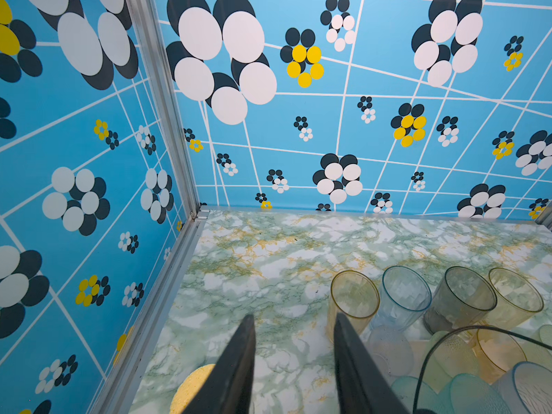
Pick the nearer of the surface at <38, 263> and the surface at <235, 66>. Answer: surface at <38, 263>
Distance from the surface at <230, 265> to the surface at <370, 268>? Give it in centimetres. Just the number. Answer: 35.9
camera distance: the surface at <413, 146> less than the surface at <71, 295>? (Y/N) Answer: N
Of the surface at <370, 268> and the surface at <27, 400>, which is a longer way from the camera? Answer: surface at <370, 268>
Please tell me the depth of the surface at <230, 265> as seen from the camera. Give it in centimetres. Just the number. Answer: 60.4
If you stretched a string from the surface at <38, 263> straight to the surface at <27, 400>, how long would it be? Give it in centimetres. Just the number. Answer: 16.7
